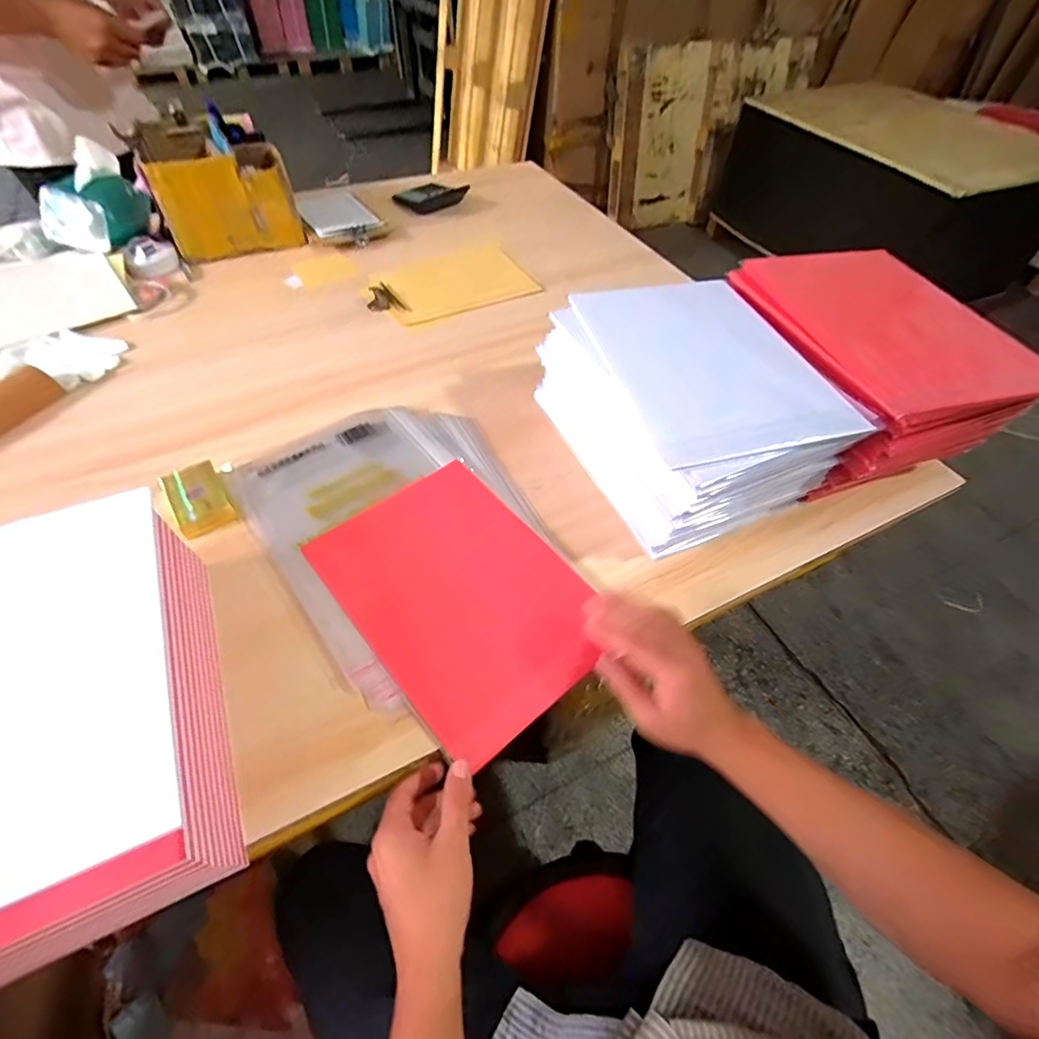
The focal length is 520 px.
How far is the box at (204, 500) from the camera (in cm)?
58.9
